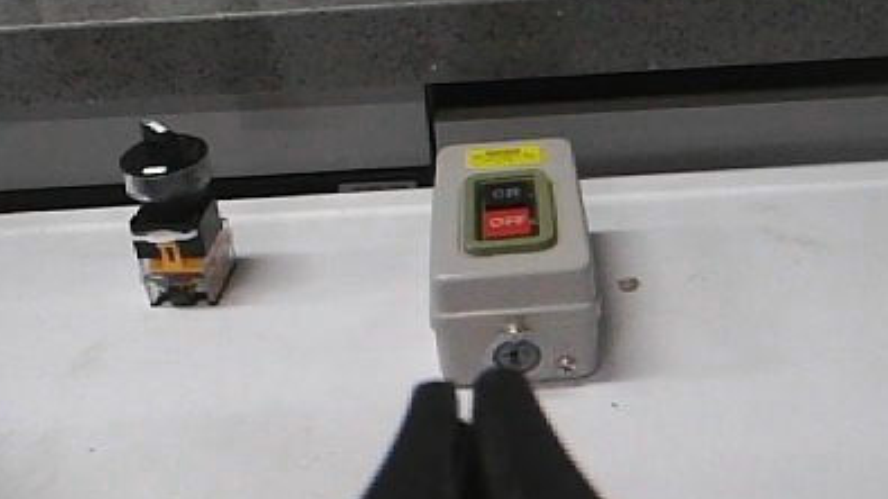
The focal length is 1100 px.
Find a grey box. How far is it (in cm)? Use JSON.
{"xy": [518, 257], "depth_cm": 37.1}
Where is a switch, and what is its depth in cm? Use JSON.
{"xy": [176, 219], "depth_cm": 42.7}
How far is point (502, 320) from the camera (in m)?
0.369
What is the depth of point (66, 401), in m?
0.402
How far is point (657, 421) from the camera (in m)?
0.361
